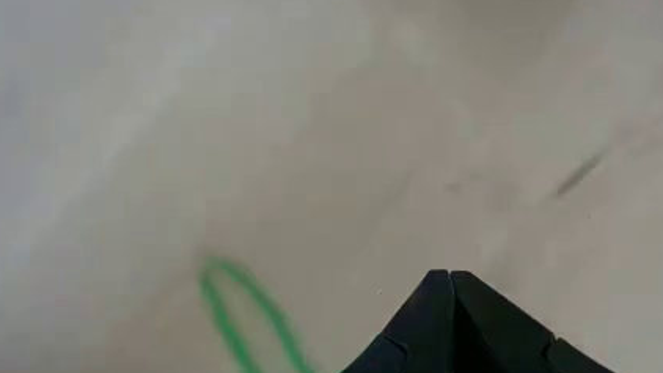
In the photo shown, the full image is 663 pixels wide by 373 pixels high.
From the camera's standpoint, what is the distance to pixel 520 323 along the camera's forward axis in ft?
0.247

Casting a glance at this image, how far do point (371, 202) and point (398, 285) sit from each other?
3.6cm

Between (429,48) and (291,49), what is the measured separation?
0.181 ft

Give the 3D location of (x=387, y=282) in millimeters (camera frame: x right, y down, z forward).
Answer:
(23, 40, 208)

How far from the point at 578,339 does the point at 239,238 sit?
15.0 centimetres

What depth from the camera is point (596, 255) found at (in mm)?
205

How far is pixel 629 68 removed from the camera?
0.665 ft

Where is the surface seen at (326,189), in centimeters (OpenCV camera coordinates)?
(-0.2, 0.1, 20.7)

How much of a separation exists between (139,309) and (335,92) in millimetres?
117

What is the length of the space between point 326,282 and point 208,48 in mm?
104

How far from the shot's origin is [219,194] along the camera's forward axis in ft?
0.683

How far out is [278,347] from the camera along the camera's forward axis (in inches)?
8.24

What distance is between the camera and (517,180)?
0.205 metres

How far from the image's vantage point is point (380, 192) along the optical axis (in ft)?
0.678

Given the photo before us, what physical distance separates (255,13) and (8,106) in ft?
0.330

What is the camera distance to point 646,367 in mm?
206

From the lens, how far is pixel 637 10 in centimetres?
20.2

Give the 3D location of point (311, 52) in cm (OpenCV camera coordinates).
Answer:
(-0.7, -5.3, 20.6)
